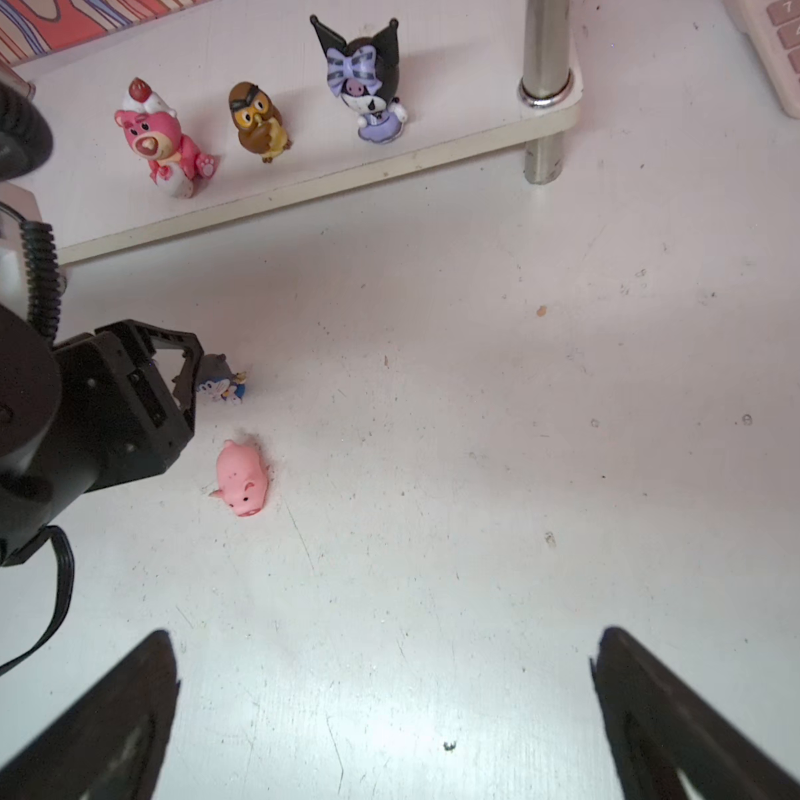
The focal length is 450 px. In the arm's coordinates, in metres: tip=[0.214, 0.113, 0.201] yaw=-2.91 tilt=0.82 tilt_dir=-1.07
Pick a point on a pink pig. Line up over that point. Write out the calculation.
Pink pig: pixel (242, 473)
Going straight down, the gripper lands at: (472, 594)
Gap right in the picture ~ -0.152 m
Gap up in the picture ~ 0.071 m
Picture right, in the arm's axes = (cos(yaw), sin(yaw)) = (cos(-2.91), sin(-2.91)) = (-0.973, -0.230)
Picture up, in the arm's axes = (-sin(yaw), cos(yaw)) = (0.230, -0.973)
Move = gap right * picture right + gap up * picture up = -0.152 * (-0.973, -0.230) + 0.071 * (0.230, -0.973) = (0.164, -0.034) m
Target = tip + move = (0.214, 0.113) + (0.164, -0.034) = (0.378, 0.079) m
Distance to move = sqrt(0.164**2 + (-0.034)**2) = 0.167 m
Already lined up (within 0.02 m)? 0.167 >= 0.02, so no
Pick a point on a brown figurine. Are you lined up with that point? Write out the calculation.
Brown figurine: pixel (260, 123)
Going straight down, the gripper lands at: (472, 594)
Gap right in the picture ~ -0.113 m
Gap up in the picture ~ 0.270 m
Picture right, in the arm's axes = (cos(yaw), sin(yaw)) = (cos(-2.91), sin(-2.91)) = (-0.973, -0.230)
Picture up, in the arm's axes = (-sin(yaw), cos(yaw)) = (0.230, -0.973)
Move = gap right * picture right + gap up * picture up = -0.113 * (-0.973, -0.230) + 0.270 * (0.230, -0.973) = (0.172, -0.237) m
Target = tip + move = (0.214, 0.113) + (0.172, -0.237) = (0.386, -0.124) m
Distance to move = sqrt(0.172**2 + (-0.237)**2) = 0.293 m
Lined up (within 0.02 m)? 0.293 >= 0.02, so no
